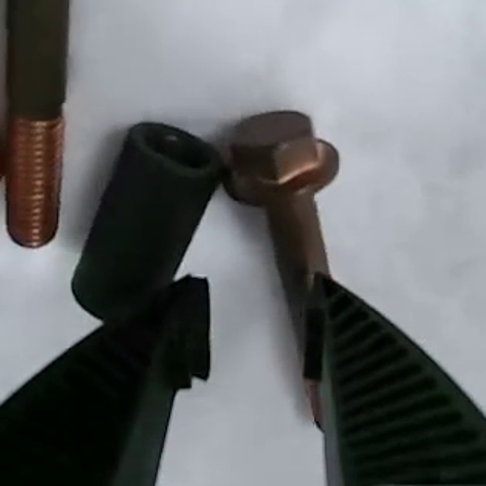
the black sleeve width, estimated: 0.019 m
the copper bolt distance from viewpoint: 0.127 m
line length the black sleeve at (146, 216) to the copper bolt at (281, 163): 0.026 m
the black sleeve camera distance: 0.125 m
length estimate for the black sleeve: 0.041 m
